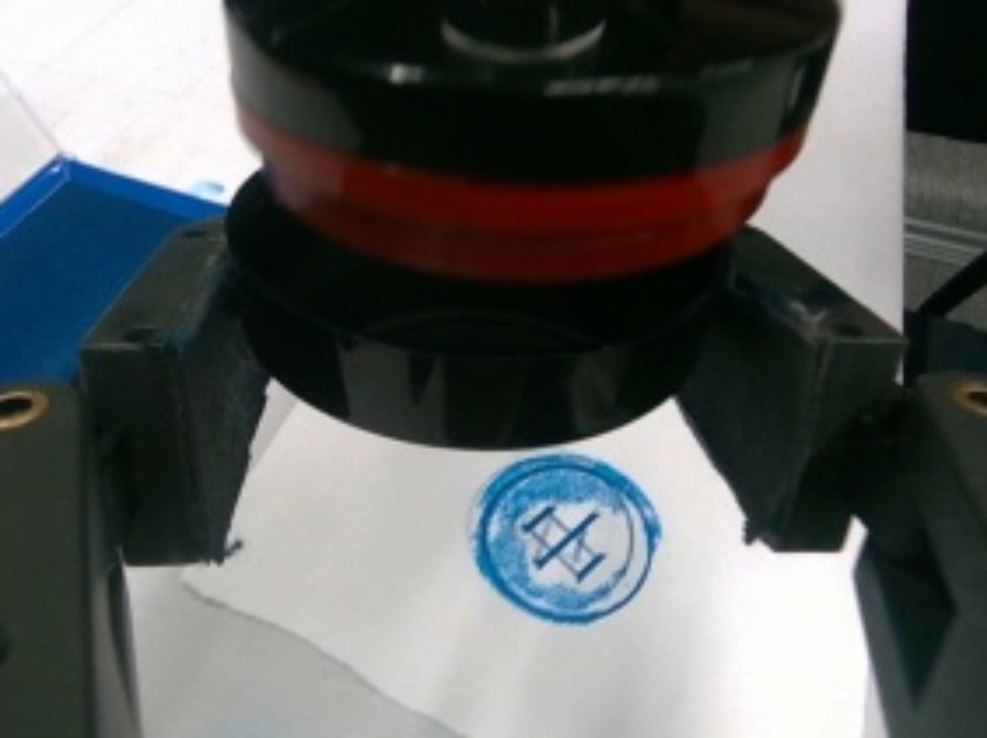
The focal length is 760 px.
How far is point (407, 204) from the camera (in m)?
0.070
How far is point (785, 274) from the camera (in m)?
0.086
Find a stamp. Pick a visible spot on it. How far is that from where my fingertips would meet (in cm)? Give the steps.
Where the fingertips would meet: pixel (457, 286), depth ~ 10.8 cm
Stamp: pixel (565, 515), depth ~ 18.5 cm
Forward = object depth - fingertip depth = 18.5 - 10.8 = 7.7 cm
Right of the fingertips ~ 3.0 cm
Down from the fingertips ~ 5.3 cm
Distance = sqrt(forward**2 + right**2 + down**2) = sqrt(7.7**2 + 3.0**2 + 5.3**2) = 9.8 cm
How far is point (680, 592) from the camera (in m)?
0.172
